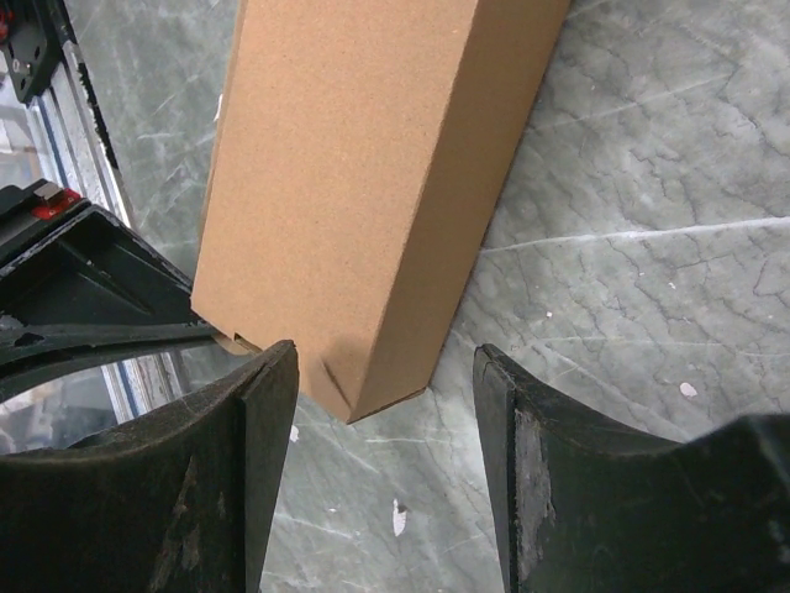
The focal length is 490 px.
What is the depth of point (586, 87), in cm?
15.7
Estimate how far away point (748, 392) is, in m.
0.14
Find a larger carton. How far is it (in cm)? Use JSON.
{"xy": [374, 114], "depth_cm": 14.1}
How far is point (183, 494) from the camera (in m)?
0.08
